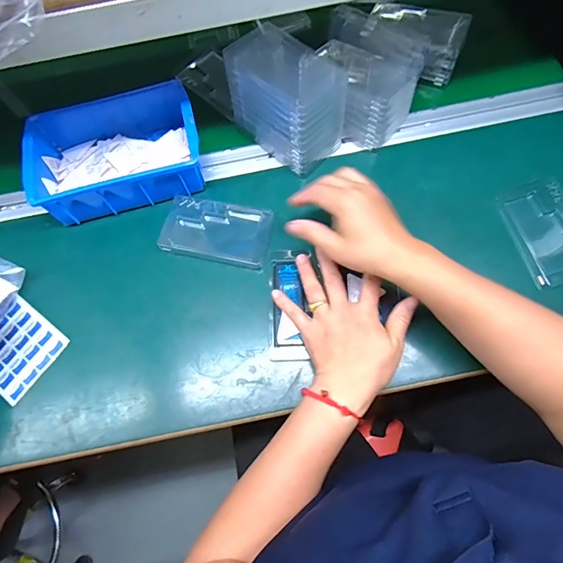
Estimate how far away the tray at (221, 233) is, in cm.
49.0
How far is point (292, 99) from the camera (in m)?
0.447
